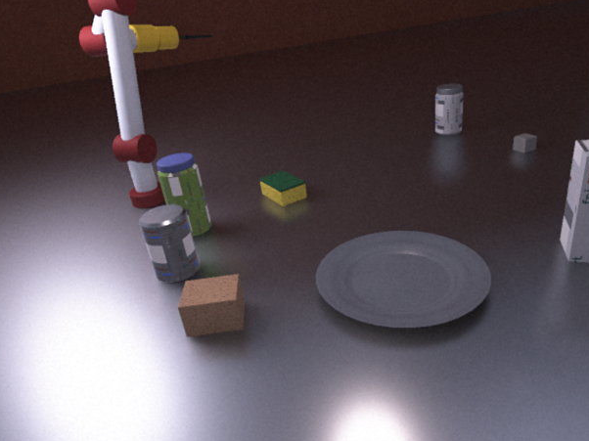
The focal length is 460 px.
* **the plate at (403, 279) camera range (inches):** 26
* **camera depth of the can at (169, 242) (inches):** 28
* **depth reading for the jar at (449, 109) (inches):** 46
